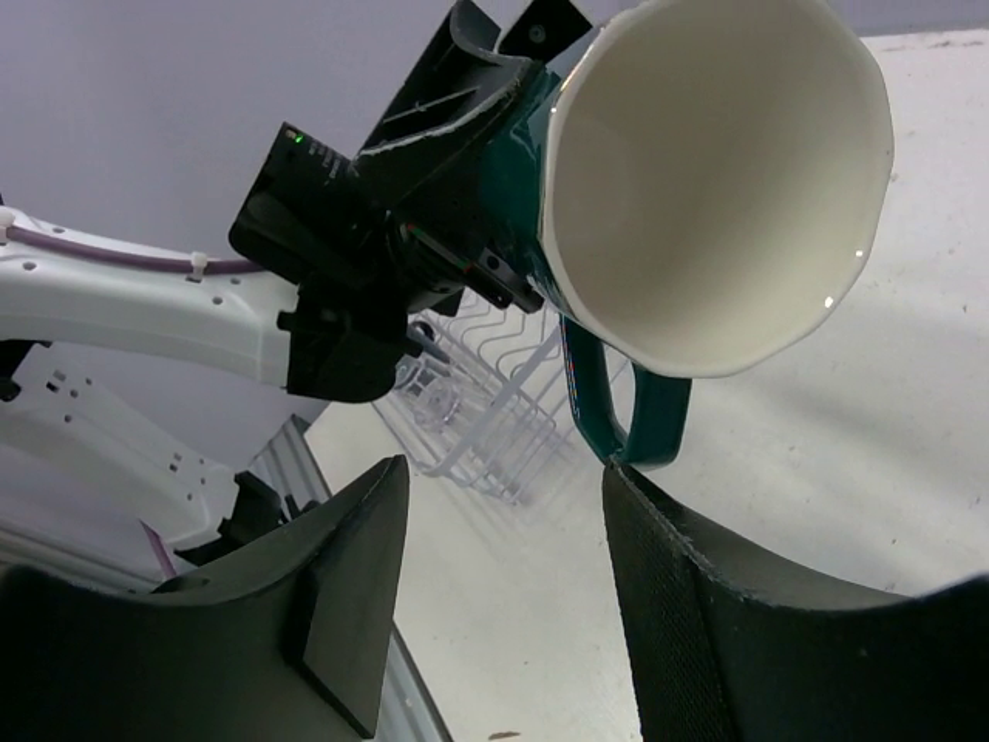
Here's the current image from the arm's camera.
Suppose the mug handle @ <651, 441> gets nudged to the left in the picture; would it end up more centred?

yes

In a sideways sweep starting at the far right edge of the camera view, does the gripper line up with the teal cup @ <685, 181> after or before its current spot?

before

